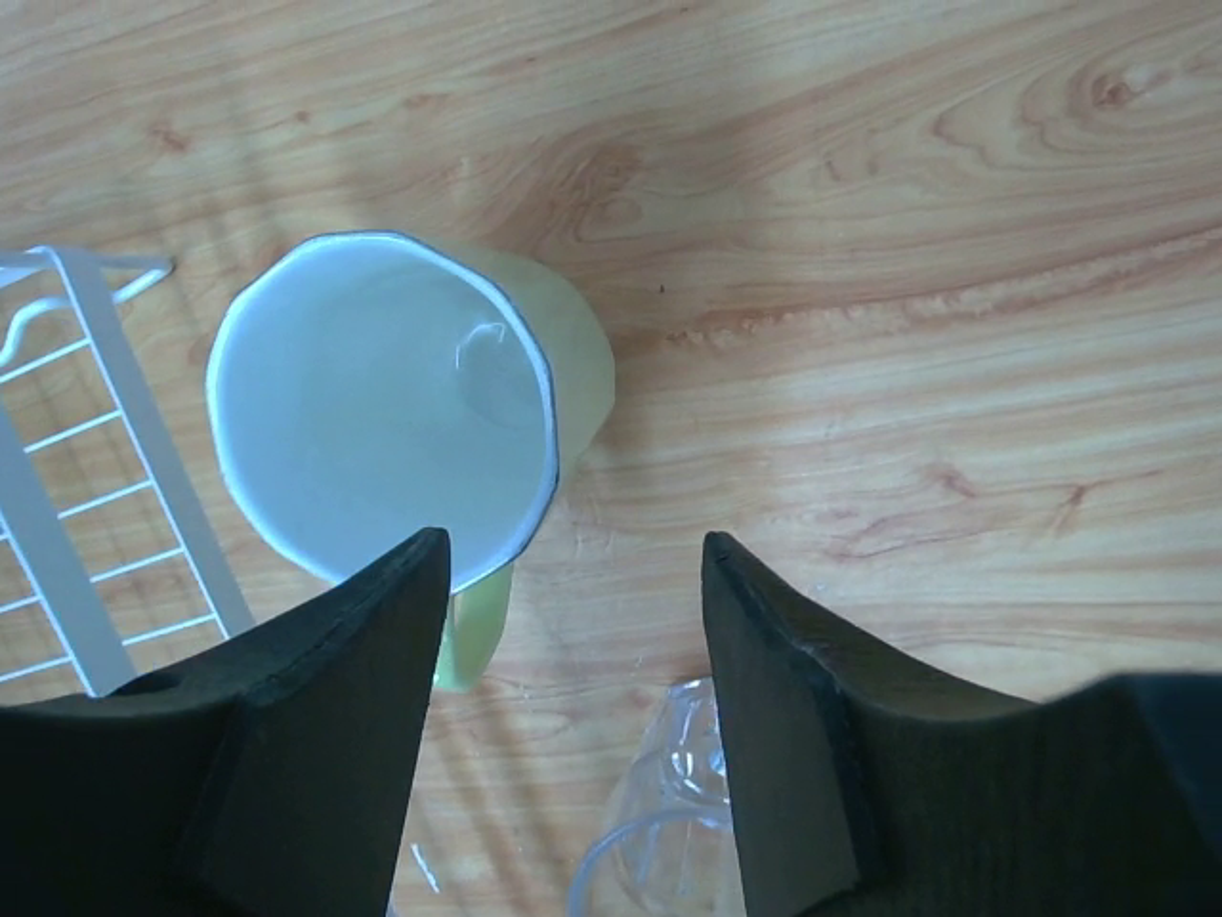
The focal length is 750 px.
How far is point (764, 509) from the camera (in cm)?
26.4
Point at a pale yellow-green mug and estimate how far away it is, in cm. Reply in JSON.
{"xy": [371, 342], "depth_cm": 19.9}
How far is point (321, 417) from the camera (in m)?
0.188
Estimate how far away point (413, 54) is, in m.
0.252
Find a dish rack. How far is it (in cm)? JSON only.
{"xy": [62, 583], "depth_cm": 20.1}
